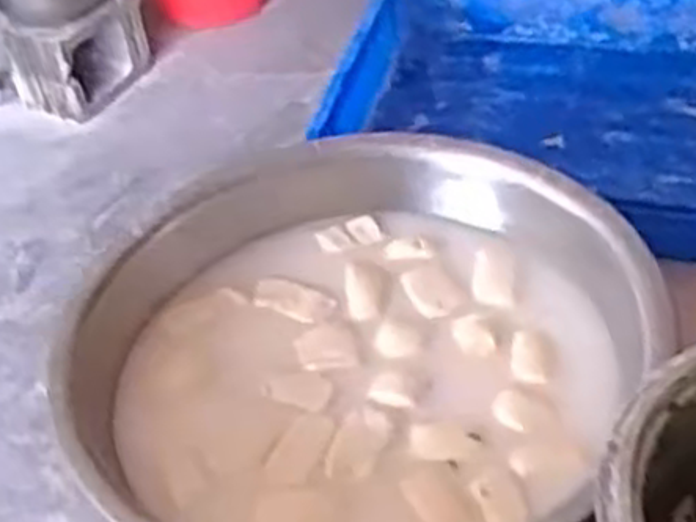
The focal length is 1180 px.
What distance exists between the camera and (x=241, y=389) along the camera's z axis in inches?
31.03

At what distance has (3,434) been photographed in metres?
1.94

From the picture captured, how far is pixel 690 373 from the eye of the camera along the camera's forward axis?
0.68m

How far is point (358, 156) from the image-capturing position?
0.89 m

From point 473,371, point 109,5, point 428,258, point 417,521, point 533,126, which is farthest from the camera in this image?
point 109,5

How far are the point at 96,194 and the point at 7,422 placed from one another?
0.60 metres

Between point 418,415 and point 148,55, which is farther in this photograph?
point 148,55

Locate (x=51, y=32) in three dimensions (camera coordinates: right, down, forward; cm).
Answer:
(-62.0, -47.4, 250.9)

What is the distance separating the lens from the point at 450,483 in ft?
2.35

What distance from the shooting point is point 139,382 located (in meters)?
0.80

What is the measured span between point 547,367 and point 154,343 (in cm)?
26.7

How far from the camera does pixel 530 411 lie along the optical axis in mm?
750

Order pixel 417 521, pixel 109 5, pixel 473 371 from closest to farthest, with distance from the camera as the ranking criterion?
pixel 417 521
pixel 473 371
pixel 109 5

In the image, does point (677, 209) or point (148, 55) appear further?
point (148, 55)

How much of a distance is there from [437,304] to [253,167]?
17.7 centimetres

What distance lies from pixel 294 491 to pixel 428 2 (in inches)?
23.88

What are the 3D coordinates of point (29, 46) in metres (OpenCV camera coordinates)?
(-0.663, -0.443, 2.496)

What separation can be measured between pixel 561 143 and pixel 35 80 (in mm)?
1767

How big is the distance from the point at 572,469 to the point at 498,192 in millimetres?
226

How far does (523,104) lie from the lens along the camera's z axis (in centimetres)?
110.6

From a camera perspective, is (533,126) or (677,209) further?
(533,126)

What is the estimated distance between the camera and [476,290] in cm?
84.5

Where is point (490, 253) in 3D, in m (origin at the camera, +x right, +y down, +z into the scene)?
(0.105, -0.005, 0.867)
